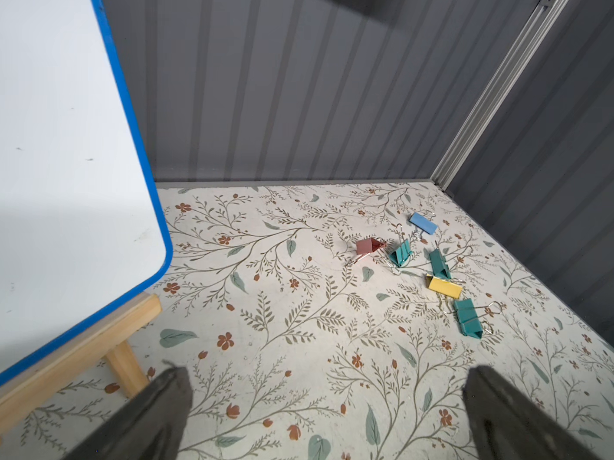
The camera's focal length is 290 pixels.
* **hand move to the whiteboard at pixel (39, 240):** left 0.152 m, then up 0.007 m, then forward 0.071 m
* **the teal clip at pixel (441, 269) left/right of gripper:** right
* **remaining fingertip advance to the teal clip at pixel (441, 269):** 0.325 m
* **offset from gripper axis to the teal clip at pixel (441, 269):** right 0.191 m, then down 0.200 m
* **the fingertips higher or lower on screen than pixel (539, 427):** higher
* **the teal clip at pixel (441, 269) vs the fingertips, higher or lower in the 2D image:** higher
